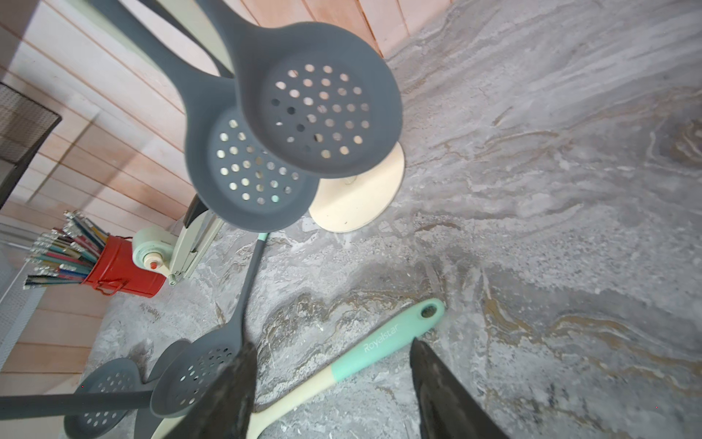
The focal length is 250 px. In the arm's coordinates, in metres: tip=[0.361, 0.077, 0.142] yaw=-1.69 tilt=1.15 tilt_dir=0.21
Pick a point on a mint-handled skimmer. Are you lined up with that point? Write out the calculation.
Mint-handled skimmer: at (384, 342)
Spot straight below the gripper: (437, 372)
Gap right in the image: about -0.035 m
Gap up in the image: about 0.020 m
Image right, in the arm's axes = (cos(yaw), sin(yaw)) = (cos(-1.69), sin(-1.69)) = (-0.119, -0.993)
Image up, in the arm's axes = (-sin(yaw), cos(yaw)) = (0.993, -0.119)
Move = gap right * image right + gap up * image up = -0.035 * (-0.119, -0.993) + 0.020 * (0.993, -0.119) = (0.024, 0.032) m
Goal = tip + move = (0.361, 0.077) + (0.024, 0.032) = (0.385, 0.109) m
Distance to move = sqrt(0.024^2 + 0.032^2) = 0.040 m
Lined up (within 0.02 m)? 0.040 >= 0.02, so no
